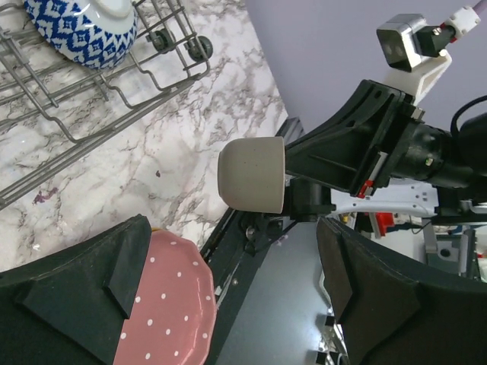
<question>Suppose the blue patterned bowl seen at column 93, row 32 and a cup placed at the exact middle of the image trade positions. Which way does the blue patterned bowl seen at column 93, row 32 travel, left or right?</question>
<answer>Right</answer>
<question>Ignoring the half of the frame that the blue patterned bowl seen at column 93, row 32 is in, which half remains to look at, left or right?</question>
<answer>Right</answer>
